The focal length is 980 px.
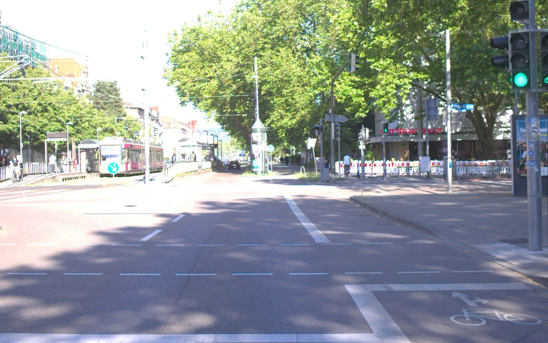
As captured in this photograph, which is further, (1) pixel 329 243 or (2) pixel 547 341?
(1) pixel 329 243

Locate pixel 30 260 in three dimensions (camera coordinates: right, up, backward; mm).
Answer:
(-3470, -1316, -14053)

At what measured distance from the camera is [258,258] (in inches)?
570

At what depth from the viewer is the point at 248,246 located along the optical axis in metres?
16.5

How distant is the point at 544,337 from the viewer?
27.2ft

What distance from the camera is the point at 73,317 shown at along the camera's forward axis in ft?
30.8

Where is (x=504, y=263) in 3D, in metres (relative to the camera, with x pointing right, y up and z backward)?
(3.23, -1.32, -13.57)

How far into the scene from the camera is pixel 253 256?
1488 centimetres

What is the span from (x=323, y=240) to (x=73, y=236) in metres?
4.77

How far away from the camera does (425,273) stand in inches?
500

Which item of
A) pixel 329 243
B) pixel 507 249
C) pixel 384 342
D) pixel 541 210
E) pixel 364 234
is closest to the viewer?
pixel 384 342

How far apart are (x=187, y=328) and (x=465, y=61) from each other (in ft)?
181

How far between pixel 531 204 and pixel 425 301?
52.8 feet

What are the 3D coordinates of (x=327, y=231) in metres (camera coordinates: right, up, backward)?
(1.15, -1.30, -20.28)

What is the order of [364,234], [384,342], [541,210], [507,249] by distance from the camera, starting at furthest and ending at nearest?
[541,210] → [364,234] → [507,249] → [384,342]

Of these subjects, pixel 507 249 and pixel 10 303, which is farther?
pixel 507 249

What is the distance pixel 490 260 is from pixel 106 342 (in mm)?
7405

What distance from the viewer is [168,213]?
26926 millimetres

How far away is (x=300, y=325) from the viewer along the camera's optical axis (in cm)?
887

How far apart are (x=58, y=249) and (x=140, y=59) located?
1569 inches

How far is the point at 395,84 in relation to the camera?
6811 cm

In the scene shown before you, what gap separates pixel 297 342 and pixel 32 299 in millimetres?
3562

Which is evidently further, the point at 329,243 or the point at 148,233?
the point at 148,233
